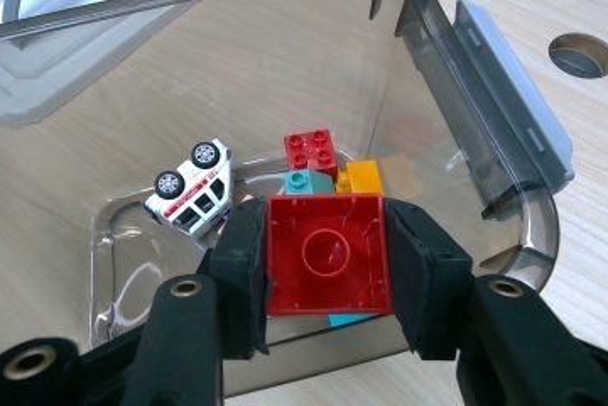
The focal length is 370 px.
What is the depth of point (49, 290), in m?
0.245
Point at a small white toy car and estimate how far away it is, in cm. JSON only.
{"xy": [190, 200], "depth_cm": 21.7}
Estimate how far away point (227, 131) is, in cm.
25.9
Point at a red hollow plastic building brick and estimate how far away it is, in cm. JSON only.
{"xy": [326, 249], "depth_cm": 9.8}
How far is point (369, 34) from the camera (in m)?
0.183
